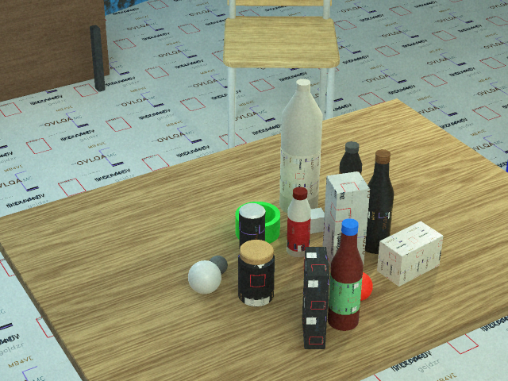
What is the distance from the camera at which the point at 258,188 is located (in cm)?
232.9

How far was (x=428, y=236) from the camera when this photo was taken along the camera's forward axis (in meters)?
2.04

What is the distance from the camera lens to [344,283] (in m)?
1.85

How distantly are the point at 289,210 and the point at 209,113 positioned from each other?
232.9 cm

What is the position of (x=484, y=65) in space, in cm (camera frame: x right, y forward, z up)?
(109.2, 474.9, 59.2)

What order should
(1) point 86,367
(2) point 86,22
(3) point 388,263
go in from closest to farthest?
1. (1) point 86,367
2. (3) point 388,263
3. (2) point 86,22

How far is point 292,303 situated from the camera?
198.4 centimetres

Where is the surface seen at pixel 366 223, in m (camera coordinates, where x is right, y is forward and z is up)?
(0.227, 2.027, -0.067)

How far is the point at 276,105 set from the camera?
440.4 centimetres

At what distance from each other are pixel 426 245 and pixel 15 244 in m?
0.87

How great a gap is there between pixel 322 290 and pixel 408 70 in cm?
305.9

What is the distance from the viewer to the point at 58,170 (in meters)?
3.95

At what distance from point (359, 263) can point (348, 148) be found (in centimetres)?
39.6

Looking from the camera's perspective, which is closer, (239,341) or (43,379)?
(239,341)

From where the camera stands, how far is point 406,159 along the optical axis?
7.999 feet

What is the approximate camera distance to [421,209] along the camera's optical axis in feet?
7.41

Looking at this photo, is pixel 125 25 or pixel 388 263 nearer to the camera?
pixel 388 263
